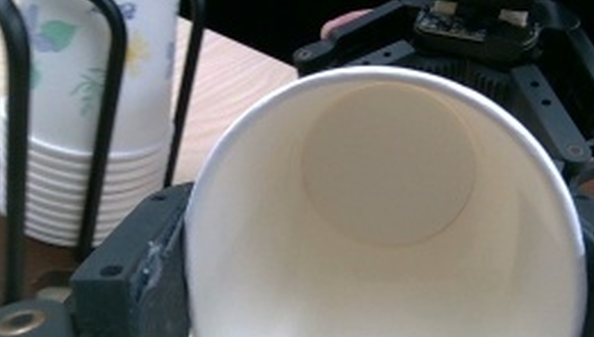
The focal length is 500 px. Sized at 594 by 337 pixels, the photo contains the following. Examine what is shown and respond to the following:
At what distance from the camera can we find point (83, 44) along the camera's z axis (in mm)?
184

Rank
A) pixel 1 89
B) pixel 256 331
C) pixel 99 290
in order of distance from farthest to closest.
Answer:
pixel 1 89, pixel 256 331, pixel 99 290

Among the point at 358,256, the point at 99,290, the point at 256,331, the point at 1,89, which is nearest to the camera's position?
the point at 99,290

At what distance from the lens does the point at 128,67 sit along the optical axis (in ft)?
0.638

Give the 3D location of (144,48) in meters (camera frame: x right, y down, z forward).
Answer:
(-0.059, -0.047, 0.197)

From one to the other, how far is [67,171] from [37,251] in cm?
4.2

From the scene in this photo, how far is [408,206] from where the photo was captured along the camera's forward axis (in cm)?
12.9

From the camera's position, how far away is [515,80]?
18.1 cm

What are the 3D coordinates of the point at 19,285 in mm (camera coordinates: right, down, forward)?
(-102, 43, 184)

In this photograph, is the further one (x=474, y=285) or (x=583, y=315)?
(x=474, y=285)

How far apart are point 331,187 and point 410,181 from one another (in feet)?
0.069

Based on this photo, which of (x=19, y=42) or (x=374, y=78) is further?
(x=19, y=42)

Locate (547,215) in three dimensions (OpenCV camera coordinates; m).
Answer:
(0.042, 0.008, 0.081)

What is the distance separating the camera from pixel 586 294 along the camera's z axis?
0.075 metres

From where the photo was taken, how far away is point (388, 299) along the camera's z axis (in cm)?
11.3

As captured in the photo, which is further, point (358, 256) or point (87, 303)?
point (358, 256)

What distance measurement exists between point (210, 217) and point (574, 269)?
0.198ft

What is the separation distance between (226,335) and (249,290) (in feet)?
0.034

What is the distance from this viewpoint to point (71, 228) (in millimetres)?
220

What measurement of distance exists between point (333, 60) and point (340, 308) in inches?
5.04

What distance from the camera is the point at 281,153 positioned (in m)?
0.107

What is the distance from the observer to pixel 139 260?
0.072 meters

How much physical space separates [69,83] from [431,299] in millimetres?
154
